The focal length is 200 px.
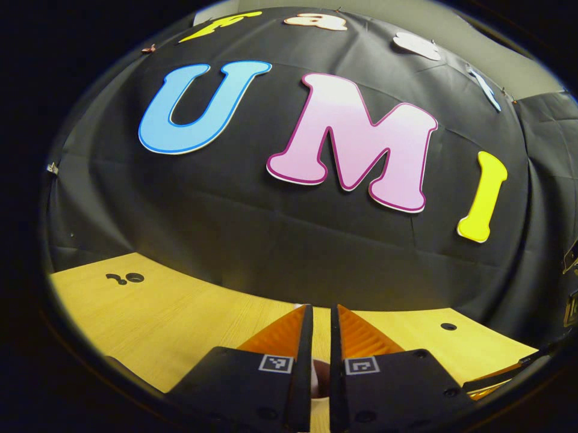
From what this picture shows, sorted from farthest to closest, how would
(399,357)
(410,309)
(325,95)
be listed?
(410,309) > (325,95) > (399,357)

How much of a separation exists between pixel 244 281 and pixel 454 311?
26.46 inches

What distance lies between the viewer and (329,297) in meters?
0.409

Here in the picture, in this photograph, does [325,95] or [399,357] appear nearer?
[399,357]

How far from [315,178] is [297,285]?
0.871 ft

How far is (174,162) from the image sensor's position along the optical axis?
0.365m

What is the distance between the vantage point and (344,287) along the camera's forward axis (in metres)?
0.399

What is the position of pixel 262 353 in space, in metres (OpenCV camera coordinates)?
(-0.017, 0.073, 0.070)

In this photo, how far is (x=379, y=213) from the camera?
1.206 feet

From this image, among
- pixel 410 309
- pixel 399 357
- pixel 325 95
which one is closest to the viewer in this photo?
pixel 399 357

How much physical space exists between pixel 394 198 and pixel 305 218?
0.192m

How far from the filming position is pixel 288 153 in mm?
358

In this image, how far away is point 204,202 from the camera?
385 millimetres

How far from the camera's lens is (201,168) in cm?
36.9

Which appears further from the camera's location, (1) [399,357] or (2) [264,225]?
(2) [264,225]

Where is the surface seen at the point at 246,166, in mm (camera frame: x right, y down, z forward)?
(-87, -112, 367)

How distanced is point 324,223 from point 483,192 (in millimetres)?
496

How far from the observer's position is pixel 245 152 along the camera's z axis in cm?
36.2

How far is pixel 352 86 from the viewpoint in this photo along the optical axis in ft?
1.082

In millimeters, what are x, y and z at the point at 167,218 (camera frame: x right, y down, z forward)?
(-297, 2, 399)

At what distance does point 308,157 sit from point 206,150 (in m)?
0.217

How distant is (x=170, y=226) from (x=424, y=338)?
66.6 centimetres
